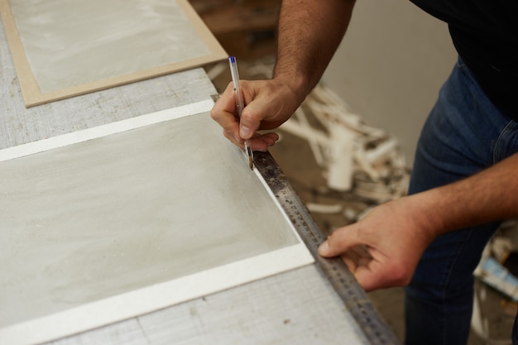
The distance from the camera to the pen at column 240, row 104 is 100.8 cm.
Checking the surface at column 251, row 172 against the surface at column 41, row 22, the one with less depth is the surface at column 251, row 172.
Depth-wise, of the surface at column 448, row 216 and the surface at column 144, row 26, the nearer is the surface at column 448, row 216.
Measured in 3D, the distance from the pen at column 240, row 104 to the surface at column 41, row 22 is 46.4 cm.
